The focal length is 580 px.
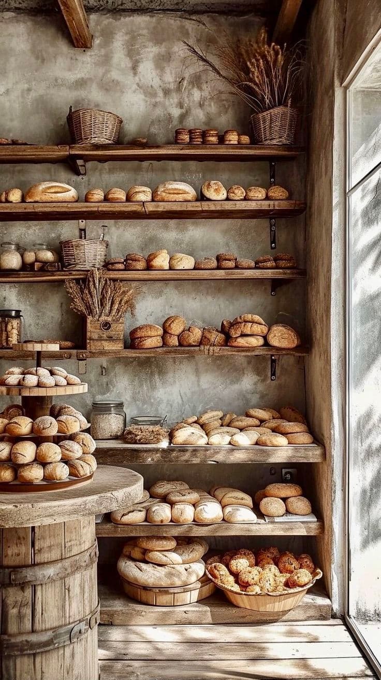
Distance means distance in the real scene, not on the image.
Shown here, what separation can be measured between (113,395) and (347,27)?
8.64 ft

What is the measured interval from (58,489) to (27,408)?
381 mm

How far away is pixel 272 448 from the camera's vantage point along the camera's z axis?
135 inches

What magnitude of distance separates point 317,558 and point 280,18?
133 inches

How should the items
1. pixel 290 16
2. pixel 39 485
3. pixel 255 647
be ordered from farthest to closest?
pixel 290 16 → pixel 255 647 → pixel 39 485

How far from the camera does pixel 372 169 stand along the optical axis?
288 cm

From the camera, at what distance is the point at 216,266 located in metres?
3.68

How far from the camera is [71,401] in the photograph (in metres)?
4.00

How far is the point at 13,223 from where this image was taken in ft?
13.1

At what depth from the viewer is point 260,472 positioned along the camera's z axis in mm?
3994

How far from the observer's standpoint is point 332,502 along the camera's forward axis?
329 centimetres

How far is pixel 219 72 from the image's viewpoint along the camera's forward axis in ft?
12.6

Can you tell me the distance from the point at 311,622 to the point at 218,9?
3.93 metres

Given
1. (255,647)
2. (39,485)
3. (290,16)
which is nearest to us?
(39,485)

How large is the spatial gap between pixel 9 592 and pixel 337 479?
1.90 metres

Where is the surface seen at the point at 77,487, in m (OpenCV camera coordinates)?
(-0.45, 0.58, 2.30)

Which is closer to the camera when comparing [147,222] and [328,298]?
[328,298]

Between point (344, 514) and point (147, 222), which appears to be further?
point (147, 222)

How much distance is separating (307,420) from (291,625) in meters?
1.28

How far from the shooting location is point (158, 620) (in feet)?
10.6

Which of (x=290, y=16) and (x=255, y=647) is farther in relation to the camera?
(x=290, y=16)

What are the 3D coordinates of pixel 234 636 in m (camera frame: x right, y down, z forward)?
(0.24, 1.58, 3.10)

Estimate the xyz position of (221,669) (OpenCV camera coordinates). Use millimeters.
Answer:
(148, 1580, 2787)
